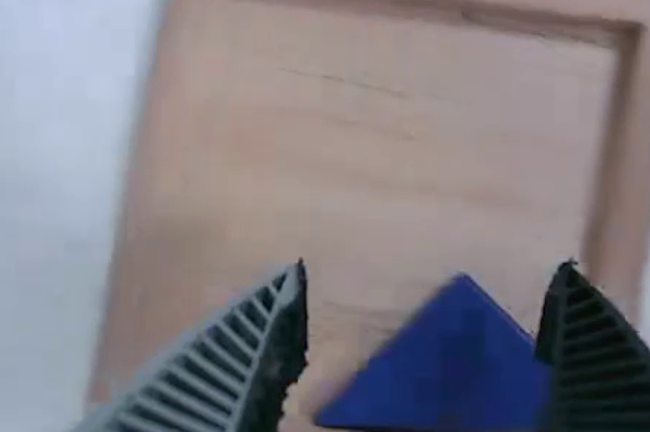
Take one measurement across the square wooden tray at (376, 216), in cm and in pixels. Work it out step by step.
Real size ≈ 12.4 cm
Endpoints: (127, 173), (645, 263)
Size in the image = sqrt((645 - 127)^2 + (263 - 173)^2) = 526 px
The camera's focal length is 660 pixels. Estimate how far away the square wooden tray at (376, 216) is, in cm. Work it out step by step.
Distance = focal length * real size / size in the image = 660 * 12.4 / 526 = 15.6 cm
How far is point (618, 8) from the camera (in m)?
0.159
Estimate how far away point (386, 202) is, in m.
0.157
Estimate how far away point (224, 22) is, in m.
0.161
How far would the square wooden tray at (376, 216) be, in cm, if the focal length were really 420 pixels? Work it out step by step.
Distance = focal length * real size / size in the image = 420 * 12.4 / 526 = 9.9 cm
